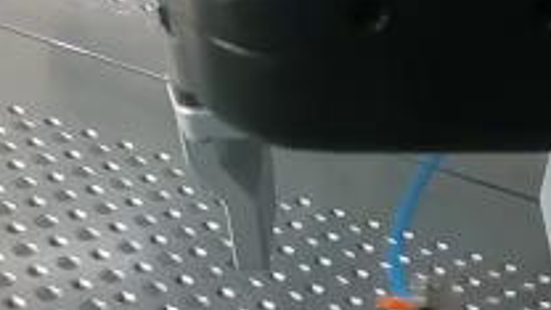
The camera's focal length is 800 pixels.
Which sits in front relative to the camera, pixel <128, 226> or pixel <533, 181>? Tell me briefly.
Pixel <128, 226>, it seems.
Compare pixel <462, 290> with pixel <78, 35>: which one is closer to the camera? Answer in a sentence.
Pixel <462, 290> is nearer.
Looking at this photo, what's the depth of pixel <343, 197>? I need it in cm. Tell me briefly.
Roughly 44.7 centimeters from the viewpoint.
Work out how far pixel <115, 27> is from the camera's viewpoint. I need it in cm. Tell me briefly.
Close to 52.9 centimeters.
